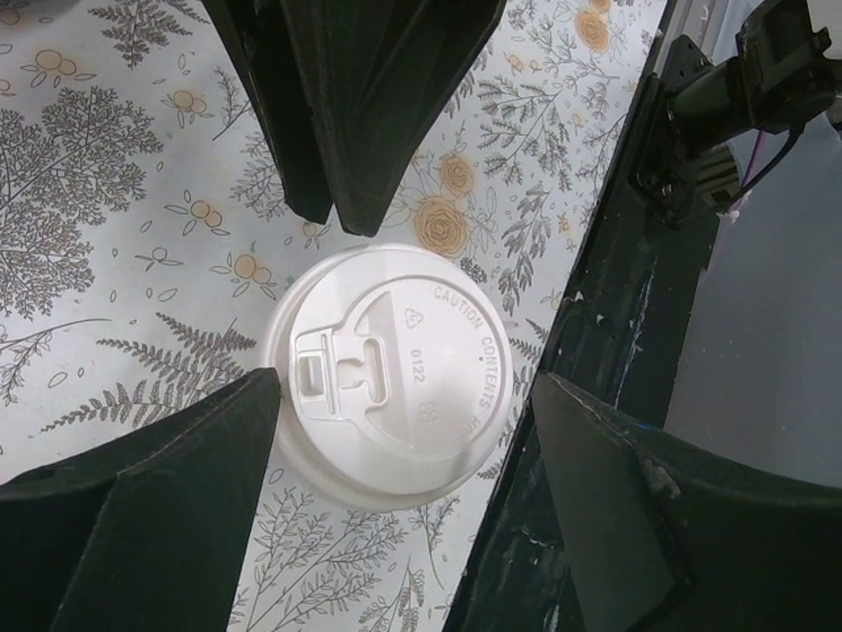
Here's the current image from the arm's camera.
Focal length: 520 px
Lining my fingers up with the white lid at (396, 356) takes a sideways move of 0.3 centimeters left.
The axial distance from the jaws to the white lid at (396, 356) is 1.4 centimeters.
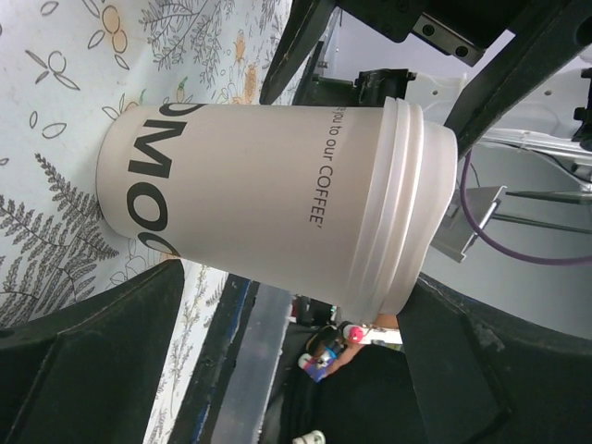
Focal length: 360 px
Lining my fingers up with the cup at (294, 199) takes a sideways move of 0.3 centimeters right.
